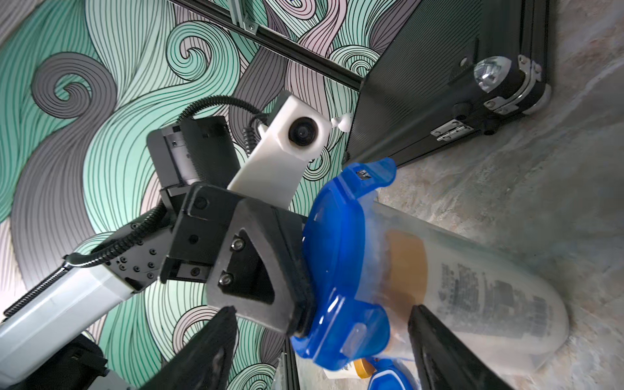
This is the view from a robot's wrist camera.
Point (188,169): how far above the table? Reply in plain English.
It's 25.3 cm up.
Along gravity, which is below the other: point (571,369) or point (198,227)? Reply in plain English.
It's point (571,369).
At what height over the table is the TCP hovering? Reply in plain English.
I'd estimate 14.6 cm.
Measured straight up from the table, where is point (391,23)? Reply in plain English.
Its height is 4.4 cm.
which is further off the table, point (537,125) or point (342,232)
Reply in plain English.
It's point (342,232).
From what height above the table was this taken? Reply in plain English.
It's 18.4 cm up.
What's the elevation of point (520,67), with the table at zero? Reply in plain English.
Its height is 4.0 cm.
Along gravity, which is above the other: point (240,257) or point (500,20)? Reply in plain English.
It's point (240,257).
